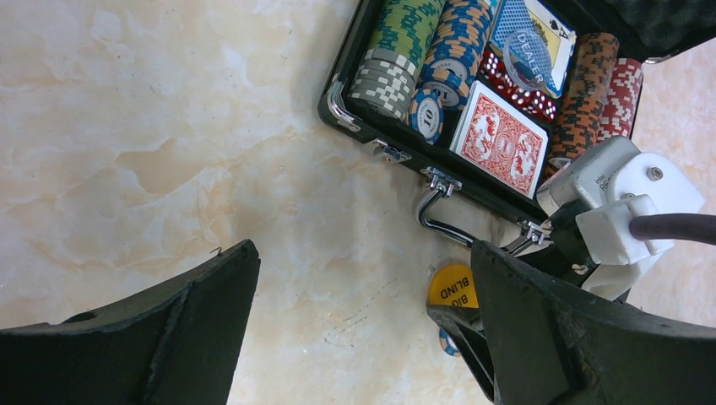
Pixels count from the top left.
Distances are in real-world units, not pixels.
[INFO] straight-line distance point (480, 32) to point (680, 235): 19.1cm
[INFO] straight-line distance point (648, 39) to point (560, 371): 40.9cm
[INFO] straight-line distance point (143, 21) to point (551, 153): 31.4cm
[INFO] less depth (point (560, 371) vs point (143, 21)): point (560, 371)
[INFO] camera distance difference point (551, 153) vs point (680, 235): 20.1cm
